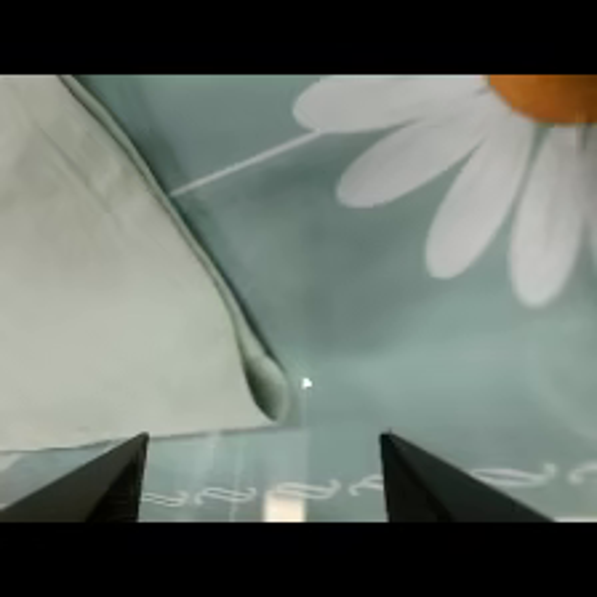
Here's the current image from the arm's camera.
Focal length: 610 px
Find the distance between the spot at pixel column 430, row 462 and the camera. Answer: Approx. 169 mm
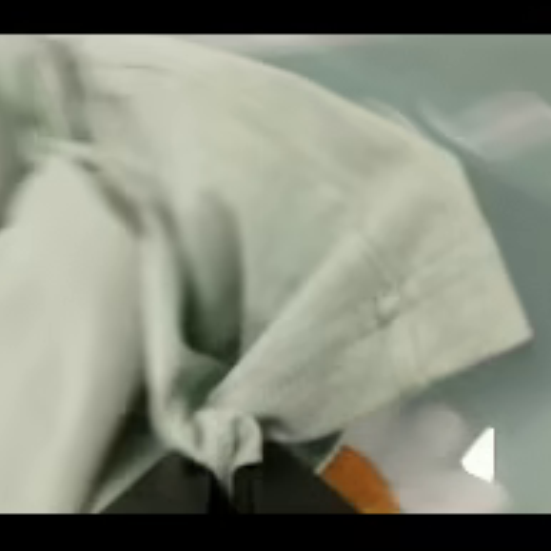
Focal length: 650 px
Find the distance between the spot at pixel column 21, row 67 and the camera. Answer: Approx. 244 mm
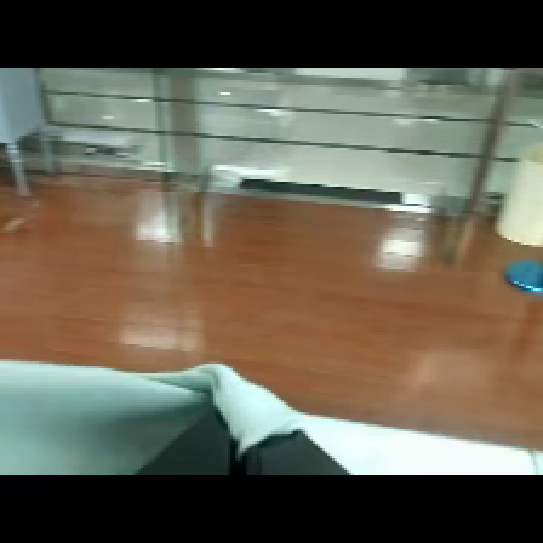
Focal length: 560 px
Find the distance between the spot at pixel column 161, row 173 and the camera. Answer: Approx. 1500 mm
